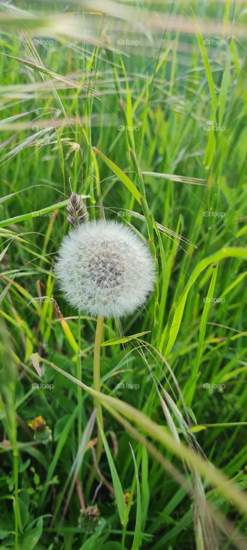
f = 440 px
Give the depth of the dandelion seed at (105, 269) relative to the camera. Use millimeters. 192 millimeters.
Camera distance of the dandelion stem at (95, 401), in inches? 8.2 inches.
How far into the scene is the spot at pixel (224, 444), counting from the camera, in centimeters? 26.5 centimeters.
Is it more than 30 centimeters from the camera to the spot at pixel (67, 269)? No.
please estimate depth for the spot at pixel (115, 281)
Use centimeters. 19.2 centimeters.
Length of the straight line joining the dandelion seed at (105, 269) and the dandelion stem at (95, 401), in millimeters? 64 millimeters.
